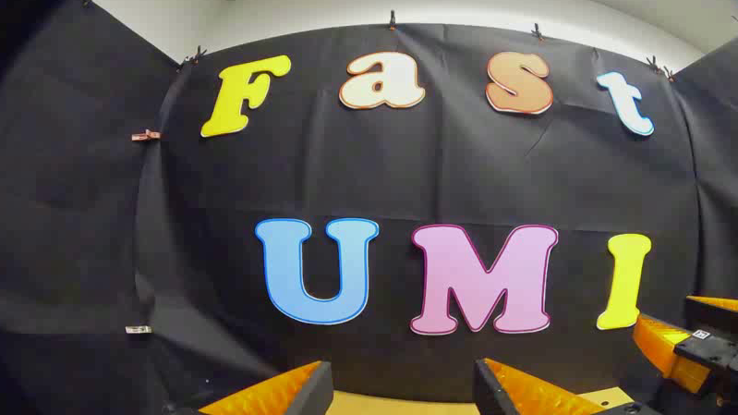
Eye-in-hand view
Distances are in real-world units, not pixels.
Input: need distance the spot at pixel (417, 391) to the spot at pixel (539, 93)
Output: 42.1 inches.
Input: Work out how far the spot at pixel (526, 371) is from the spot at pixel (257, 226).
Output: 35.3 inches.
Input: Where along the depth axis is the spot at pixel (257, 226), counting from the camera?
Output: 31.0 inches.
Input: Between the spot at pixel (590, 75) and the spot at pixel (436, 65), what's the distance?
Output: 20.7 inches.
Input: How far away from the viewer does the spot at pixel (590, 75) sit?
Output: 26.8 inches.
